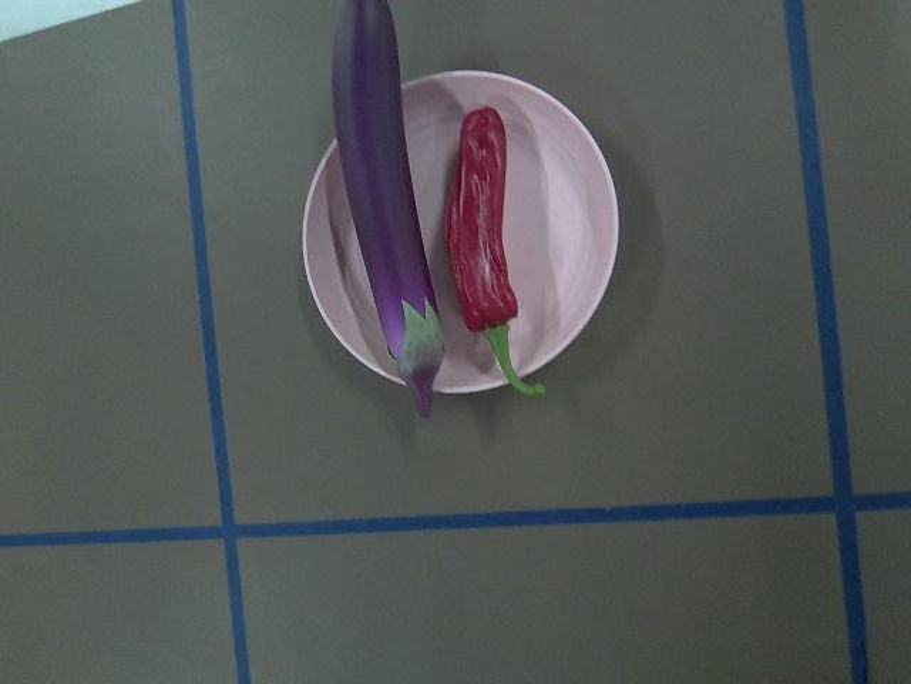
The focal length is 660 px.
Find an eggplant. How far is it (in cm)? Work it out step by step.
Position in the image: (365, 56)
Edges: (352, 213), (414, 204)
Span in pixels = √((414 - 352)² + (213 - 204)²) = 63 px
True span ≈ 3.7 cm
Depth = focal length · true span / span in pixels = 660 · 3.7 / 63 = 38.8 cm
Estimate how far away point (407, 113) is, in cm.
42.5
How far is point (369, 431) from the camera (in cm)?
45.2
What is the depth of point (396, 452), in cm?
44.8
